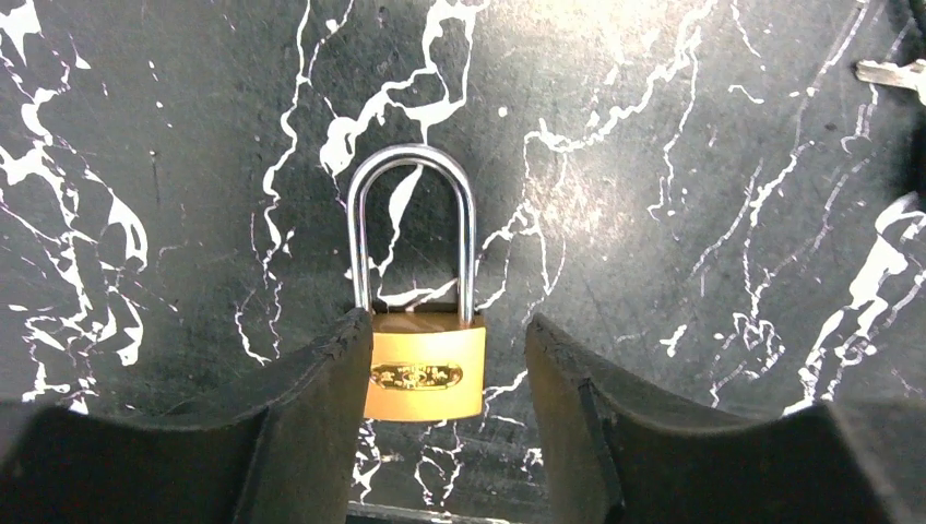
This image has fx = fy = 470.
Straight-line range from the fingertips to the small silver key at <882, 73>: 16.6 centimeters.
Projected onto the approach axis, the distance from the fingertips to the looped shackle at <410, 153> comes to 5.4 centimeters.
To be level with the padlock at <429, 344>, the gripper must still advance 1.3 centimeters.
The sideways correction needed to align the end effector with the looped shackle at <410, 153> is 1.3 centimeters to the left.
